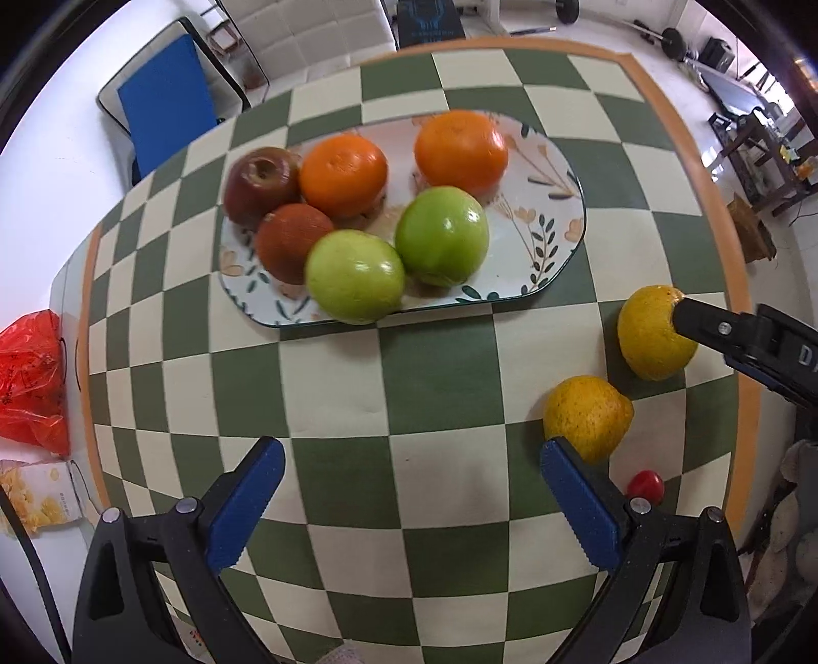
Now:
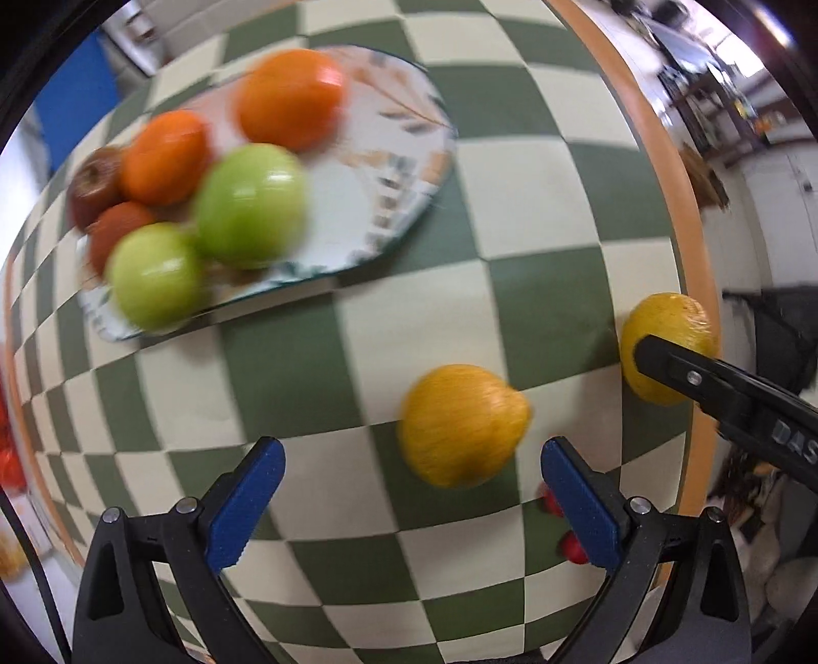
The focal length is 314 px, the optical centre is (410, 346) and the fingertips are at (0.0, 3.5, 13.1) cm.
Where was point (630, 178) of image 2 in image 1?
[695, 239]
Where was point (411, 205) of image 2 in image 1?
[558, 257]
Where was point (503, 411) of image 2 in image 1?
[617, 409]
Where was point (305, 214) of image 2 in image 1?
[486, 250]
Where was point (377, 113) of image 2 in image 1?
[525, 178]
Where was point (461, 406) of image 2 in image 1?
[592, 403]
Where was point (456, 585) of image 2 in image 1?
[542, 577]
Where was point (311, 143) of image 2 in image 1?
[482, 193]
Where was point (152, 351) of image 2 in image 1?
[298, 344]
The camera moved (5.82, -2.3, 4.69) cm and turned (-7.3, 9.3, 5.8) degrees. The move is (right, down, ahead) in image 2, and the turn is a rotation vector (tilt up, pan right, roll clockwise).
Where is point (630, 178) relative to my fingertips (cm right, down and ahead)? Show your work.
Same point in image 1: (695, 239)
Lens distortion: too large to triangulate
Depth: about 16.0 cm
Right of the camera: about 15.8 cm
Down from the camera: about -12.1 cm
Offset = (right, down, depth) - fingertips = (15.8, -12.1, 16.0) - (0.0, 3.5, 13.1) = (15.8, -15.6, 2.9) cm
Is that point where the fingertips would close? no
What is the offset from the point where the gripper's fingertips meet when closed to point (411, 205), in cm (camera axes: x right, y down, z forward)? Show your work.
Same point in image 1: (558, 257)
Lens distortion: too large to triangulate
Depth: about 13.6 cm
Right of the camera: about 0.0 cm
Down from the camera: about -6.6 cm
Offset = (right, down, depth) - fingertips = (0.0, -6.6, 13.6) - (0.0, 3.5, 13.1) = (0.0, -10.1, 0.5) cm
Is that point where the fingertips would close? no
